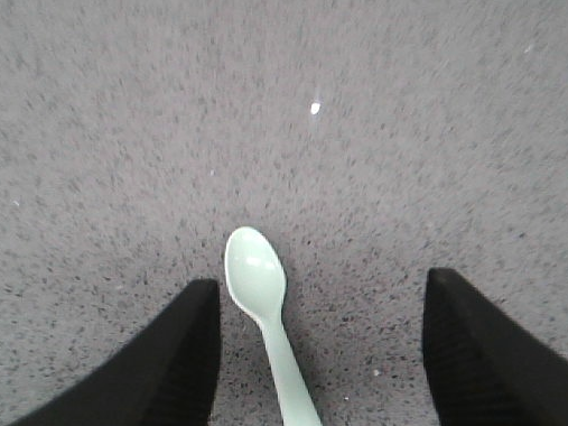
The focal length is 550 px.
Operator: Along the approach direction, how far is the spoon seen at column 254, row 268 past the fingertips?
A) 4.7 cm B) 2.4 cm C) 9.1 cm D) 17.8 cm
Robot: D)
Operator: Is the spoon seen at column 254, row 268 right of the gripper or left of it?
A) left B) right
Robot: A)
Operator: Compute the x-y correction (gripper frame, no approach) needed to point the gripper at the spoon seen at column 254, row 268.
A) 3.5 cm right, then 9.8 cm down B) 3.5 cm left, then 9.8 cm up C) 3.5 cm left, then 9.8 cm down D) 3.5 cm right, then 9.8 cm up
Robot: C)
